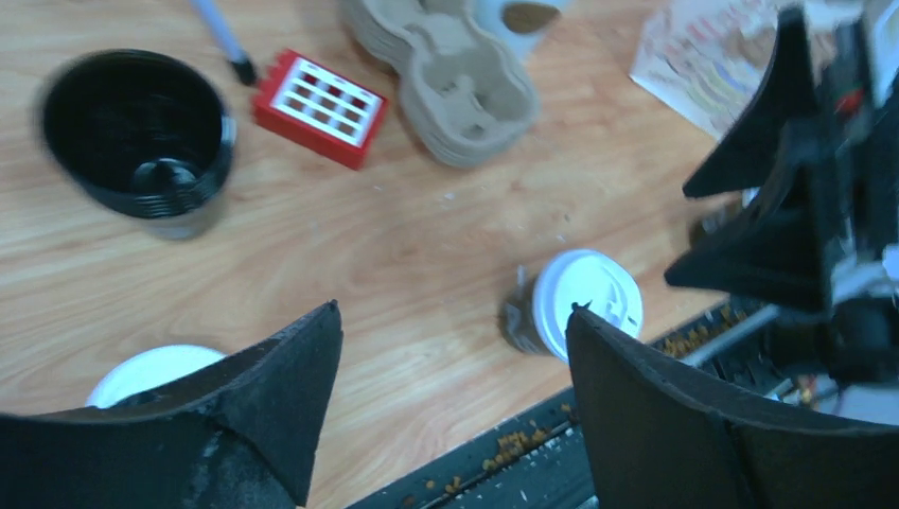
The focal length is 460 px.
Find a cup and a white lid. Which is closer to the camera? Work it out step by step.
Cup: at (139, 127), depth ≈ 29.1 cm
White lid: at (582, 278), depth ≈ 34.6 cm
Compare the depths: 29.1 < 34.6
Closer: cup
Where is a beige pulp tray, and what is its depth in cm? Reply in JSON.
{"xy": [470, 101], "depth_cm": 43.2}
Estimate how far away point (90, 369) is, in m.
0.307
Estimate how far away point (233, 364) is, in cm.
9.3
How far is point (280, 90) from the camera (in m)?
0.372
